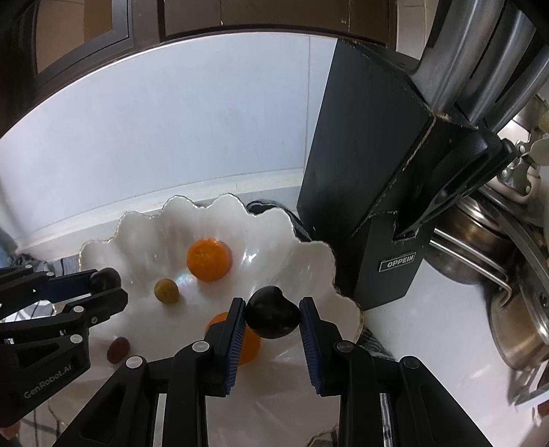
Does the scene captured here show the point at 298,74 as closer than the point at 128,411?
No

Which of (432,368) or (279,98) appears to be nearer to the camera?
(432,368)

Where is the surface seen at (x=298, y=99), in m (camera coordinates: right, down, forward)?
(0.029, -0.153, 0.248)

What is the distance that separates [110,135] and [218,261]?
0.209 metres

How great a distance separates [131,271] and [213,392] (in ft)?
0.714

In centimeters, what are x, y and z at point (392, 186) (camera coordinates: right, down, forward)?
(6.5, -2.2, 11.3)

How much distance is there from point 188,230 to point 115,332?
0.144 meters

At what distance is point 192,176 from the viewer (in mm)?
283

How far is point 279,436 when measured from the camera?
9.9 centimetres

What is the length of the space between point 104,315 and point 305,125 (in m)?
0.290

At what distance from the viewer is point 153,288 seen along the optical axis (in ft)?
0.725

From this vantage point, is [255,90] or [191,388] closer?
[191,388]

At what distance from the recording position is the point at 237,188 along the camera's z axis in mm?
298

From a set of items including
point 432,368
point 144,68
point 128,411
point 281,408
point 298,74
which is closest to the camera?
point 128,411

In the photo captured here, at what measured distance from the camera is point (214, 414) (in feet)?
0.427

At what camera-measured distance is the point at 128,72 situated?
170 millimetres

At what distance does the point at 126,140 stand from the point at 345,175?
250 mm

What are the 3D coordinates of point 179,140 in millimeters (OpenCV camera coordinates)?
(-114, -103, 245)

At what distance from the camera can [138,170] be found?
253 millimetres

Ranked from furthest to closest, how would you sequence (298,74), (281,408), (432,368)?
(298,74)
(432,368)
(281,408)

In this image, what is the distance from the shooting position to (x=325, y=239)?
0.217m

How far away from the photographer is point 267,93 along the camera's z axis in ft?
0.772

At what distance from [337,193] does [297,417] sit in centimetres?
17.1
